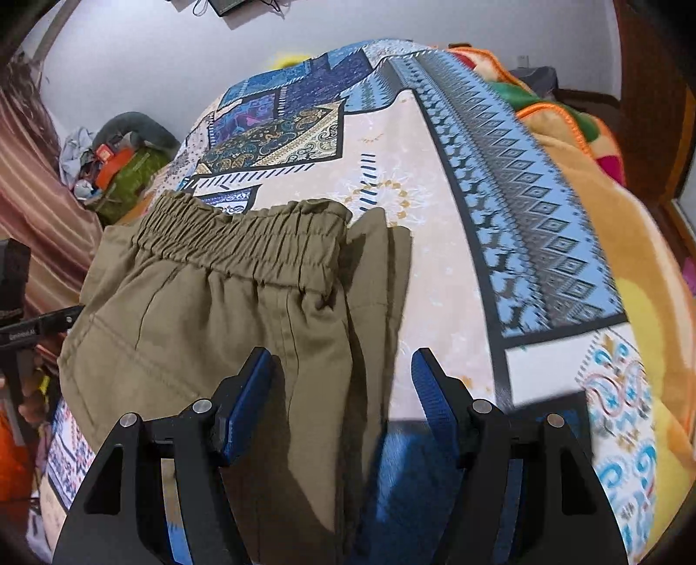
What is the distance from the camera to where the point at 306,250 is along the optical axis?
0.14 metres

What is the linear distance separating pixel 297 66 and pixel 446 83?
48.0 centimetres

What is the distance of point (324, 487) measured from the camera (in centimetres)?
8.4

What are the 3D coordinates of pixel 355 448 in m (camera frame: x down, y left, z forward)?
(0.067, -0.006, 0.098)

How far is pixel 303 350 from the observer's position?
119mm

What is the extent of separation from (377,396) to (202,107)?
1.72m

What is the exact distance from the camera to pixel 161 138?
1195 mm

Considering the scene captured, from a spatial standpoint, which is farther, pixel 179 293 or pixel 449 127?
pixel 449 127

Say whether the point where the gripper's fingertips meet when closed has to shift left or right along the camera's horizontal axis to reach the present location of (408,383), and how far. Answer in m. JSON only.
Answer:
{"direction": "right", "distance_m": 0.030}

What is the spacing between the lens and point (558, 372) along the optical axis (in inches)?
3.35

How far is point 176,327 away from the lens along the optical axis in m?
0.12

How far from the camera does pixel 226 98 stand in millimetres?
532

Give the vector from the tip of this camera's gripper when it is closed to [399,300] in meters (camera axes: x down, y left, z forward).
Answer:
(-0.030, -0.030, 0.010)

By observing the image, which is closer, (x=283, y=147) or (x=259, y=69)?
(x=283, y=147)

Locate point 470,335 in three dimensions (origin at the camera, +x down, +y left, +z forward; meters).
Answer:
(0.022, -0.061, 0.114)

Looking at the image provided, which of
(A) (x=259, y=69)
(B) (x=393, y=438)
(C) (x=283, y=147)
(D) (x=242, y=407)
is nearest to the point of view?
(D) (x=242, y=407)

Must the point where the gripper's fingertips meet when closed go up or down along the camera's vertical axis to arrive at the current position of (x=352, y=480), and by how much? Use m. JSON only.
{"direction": "down", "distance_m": 0.043}

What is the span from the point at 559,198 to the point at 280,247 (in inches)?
7.08

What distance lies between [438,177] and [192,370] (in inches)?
7.91

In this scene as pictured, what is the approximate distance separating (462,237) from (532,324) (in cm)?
6.7

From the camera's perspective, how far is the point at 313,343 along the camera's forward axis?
0.12 metres

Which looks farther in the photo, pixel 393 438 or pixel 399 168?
pixel 399 168

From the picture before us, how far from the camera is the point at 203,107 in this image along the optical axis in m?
1.15

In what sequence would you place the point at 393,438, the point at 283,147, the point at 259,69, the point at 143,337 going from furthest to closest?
1. the point at 259,69
2. the point at 283,147
3. the point at 143,337
4. the point at 393,438

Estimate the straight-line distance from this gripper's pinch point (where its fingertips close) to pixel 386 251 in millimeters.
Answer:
64

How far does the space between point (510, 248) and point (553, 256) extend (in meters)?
0.03

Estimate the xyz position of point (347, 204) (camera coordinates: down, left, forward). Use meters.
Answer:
(-0.064, -0.006, 0.201)
